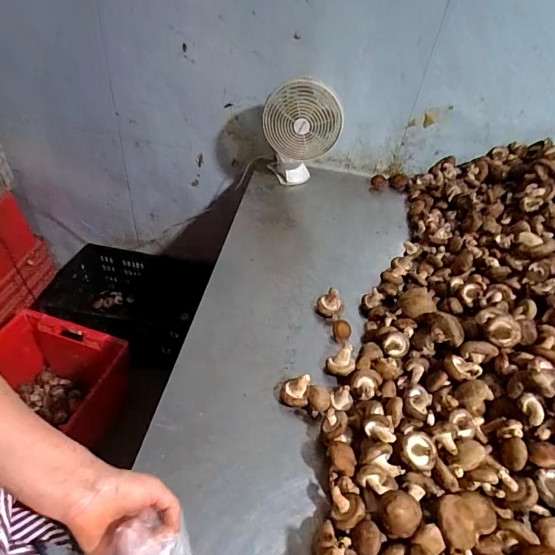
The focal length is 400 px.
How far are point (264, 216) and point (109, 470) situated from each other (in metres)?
0.764

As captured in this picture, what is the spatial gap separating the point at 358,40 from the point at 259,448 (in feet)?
3.350

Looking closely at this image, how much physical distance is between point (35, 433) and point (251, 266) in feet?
1.965

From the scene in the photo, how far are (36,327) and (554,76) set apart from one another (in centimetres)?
165.8

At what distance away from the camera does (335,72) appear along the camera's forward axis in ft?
3.833

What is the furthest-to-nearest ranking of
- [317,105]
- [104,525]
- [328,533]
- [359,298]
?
[317,105]
[359,298]
[328,533]
[104,525]

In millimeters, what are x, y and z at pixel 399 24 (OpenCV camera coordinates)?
(327, -679, 1070)

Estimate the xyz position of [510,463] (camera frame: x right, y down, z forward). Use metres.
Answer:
(0.354, 0.282, 0.606)

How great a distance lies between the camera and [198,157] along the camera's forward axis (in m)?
1.303

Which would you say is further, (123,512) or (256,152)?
(256,152)

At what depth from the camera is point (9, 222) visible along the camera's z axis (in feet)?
4.568

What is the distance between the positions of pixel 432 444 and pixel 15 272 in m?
1.382

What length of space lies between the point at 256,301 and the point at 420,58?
861 millimetres

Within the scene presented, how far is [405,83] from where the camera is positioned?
117.2 centimetres

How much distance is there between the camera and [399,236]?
1.041m

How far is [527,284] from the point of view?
810 millimetres

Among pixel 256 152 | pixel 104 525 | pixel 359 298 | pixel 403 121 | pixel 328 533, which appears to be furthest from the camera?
pixel 256 152

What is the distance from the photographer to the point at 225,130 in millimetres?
1275

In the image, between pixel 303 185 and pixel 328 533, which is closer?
pixel 328 533

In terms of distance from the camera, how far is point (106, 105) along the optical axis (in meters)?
1.279

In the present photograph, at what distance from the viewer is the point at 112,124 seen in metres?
1.304

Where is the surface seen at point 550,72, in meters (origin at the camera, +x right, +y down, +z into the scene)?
(0.698, -0.526, 1.021)

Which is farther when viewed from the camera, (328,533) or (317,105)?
(317,105)
